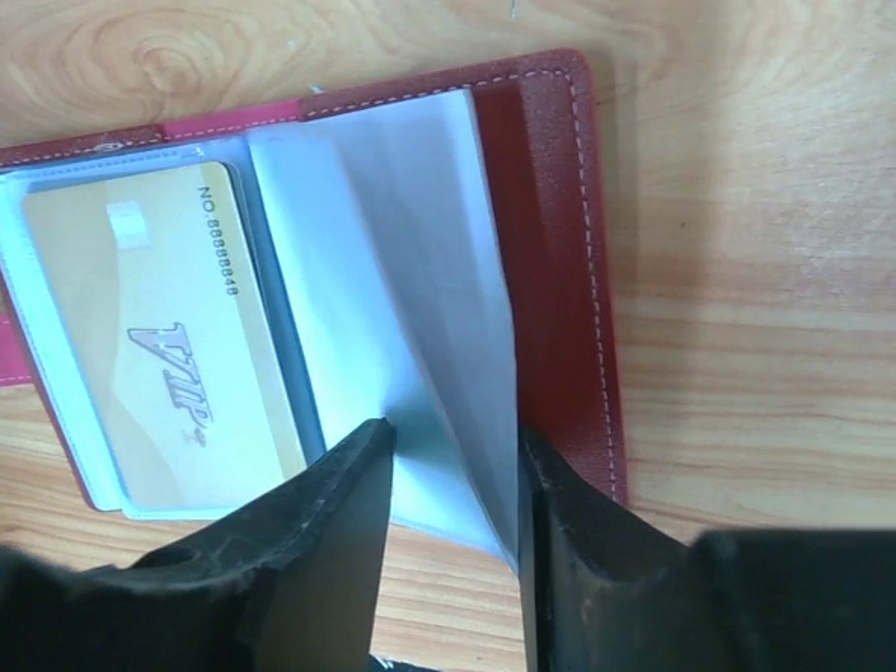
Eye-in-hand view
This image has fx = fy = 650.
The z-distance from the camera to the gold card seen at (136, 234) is 15 cm.
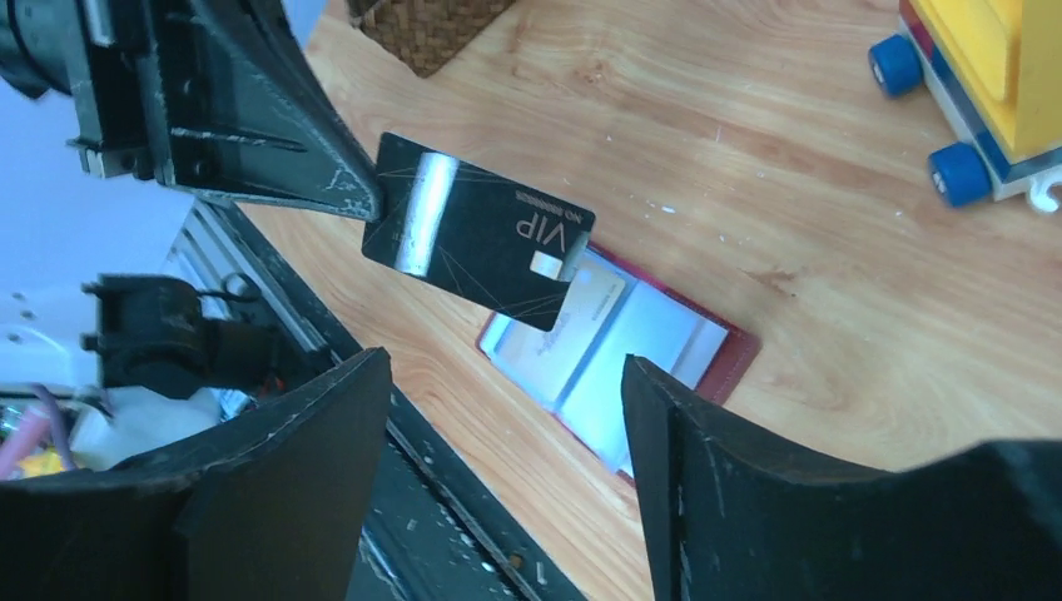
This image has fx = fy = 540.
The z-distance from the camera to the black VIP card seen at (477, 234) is 20 cm.
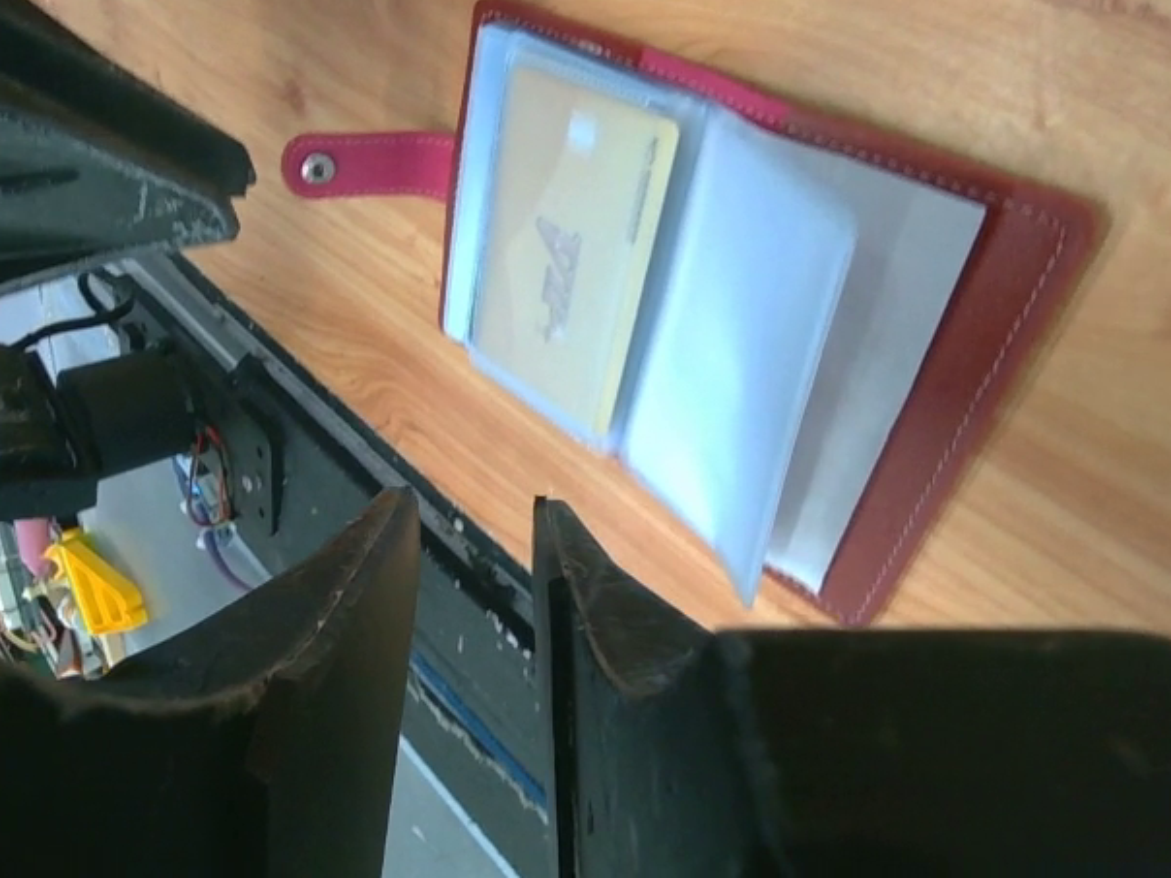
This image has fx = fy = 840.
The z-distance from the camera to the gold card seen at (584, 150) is 20 cm.
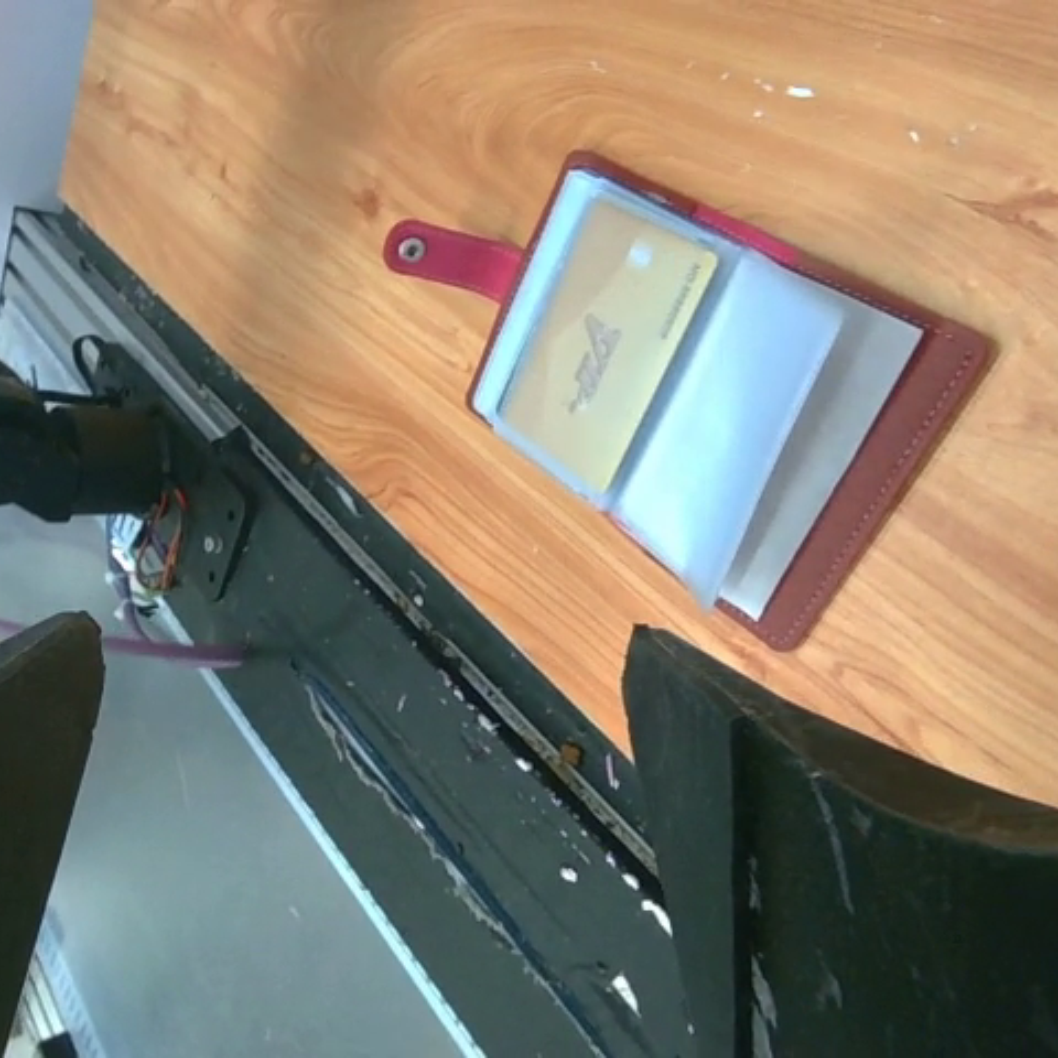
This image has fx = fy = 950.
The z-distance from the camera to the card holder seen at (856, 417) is 26 cm.
